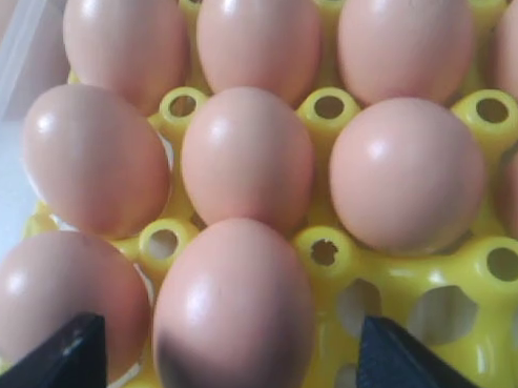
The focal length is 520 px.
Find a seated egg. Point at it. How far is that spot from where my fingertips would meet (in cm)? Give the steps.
Where the fingertips would meet: pixel (236, 351), depth ≈ 12.0 cm
Seated egg: pixel (234, 325), depth ≈ 11.3 cm
Ahead = object depth - fingertip depth = 11.3 - 12.0 = -0.7 cm
Right of the fingertips ≈ 0.0 cm
Down from the fingertips ≈ -0.8 cm
Total distance = √(ahead² + right² + down²) = √((-0.7)² + 0.0² + (-0.8)²) = 1.1 cm
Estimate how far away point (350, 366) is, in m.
0.141
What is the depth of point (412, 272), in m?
0.141
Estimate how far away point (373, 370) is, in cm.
10.9
